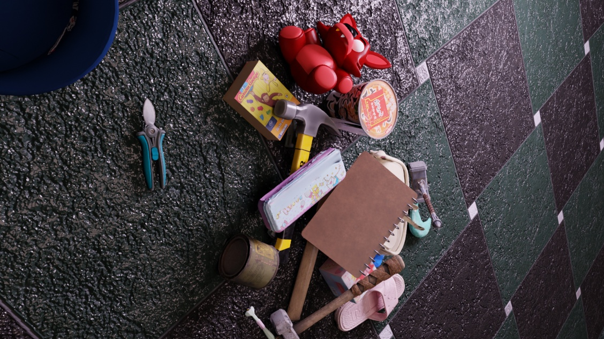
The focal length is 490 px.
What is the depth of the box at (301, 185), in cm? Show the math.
Endpoints: (263, 221), (341, 156)
Physical size ≈ 19.7 cm
Size in pixels = √((341 - 263)² + (221 - 156)²) = 102 px
Depth = focal length × physical size / size in pixels = 490 × 19.7 / 102 = 94.6 cm
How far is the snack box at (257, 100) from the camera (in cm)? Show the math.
Endpoints: (237, 76), (290, 123)
Physical size ≈ 13.5 cm
Size in pixels = √((290 - 237)² + (123 - 76)²) = 71 px
Depth = focal length × physical size / size in pixels = 490 × 13.5 / 71 = 93.2 cm
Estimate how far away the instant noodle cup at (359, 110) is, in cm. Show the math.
Endpoints: (326, 108), (398, 108)
Physical size ≈ 15.4 cm
Size in pixels = 398 - 326 = 72 px
Depth = focal length × physical size / size in pixels = 490 × 15.4 / 72 = 104.8 cm
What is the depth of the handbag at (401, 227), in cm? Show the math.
Endpoints: (383, 150), (394, 256)
Physical size ≈ 24.5 cm
Size in pixels = √((394 - 383)² + (256 - 150)²) = 107 px
Depth = focal length × physical size / size in pixels = 490 × 24.5 / 107 = 112.2 cm
